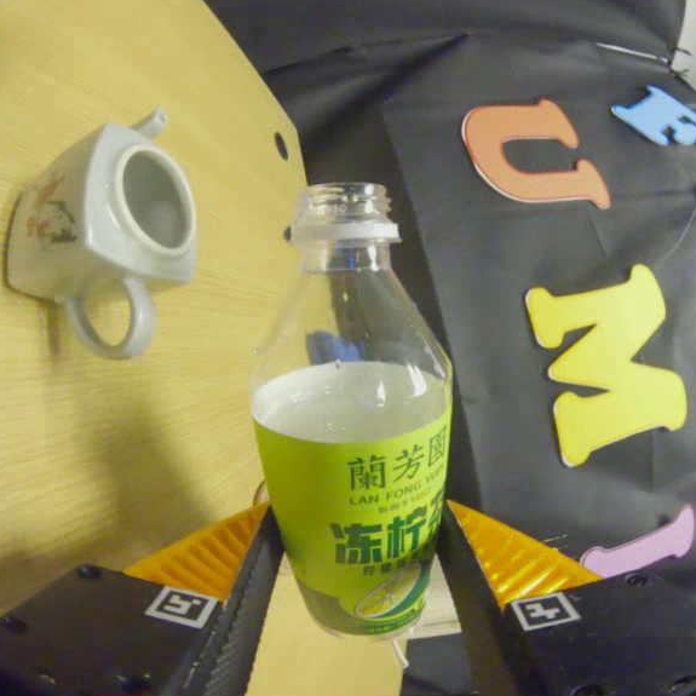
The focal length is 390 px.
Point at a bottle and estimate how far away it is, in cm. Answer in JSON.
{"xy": [350, 370], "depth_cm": 9.3}
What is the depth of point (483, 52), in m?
0.757
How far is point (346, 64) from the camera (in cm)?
75.1
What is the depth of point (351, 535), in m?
0.096
